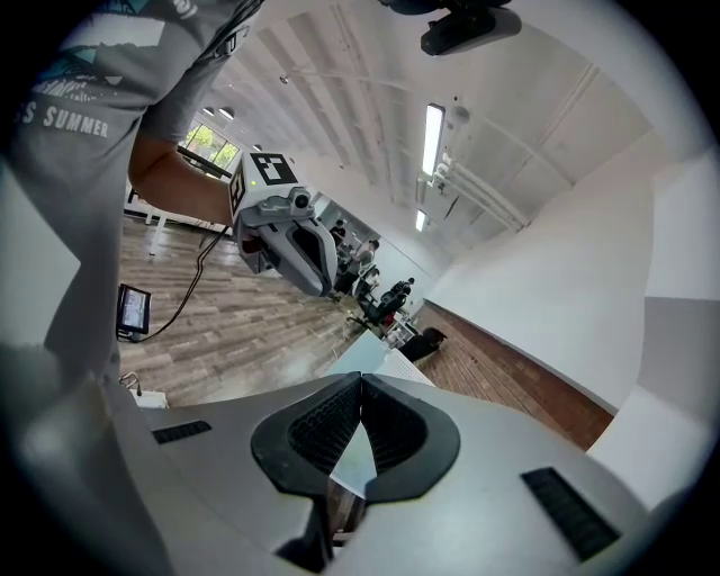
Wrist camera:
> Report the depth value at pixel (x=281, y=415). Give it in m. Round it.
0.06 m
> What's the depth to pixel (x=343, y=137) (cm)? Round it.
360 cm
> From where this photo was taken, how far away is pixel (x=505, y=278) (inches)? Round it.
51 in
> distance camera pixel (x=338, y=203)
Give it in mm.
5232 mm
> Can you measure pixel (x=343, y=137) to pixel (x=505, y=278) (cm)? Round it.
492 cm
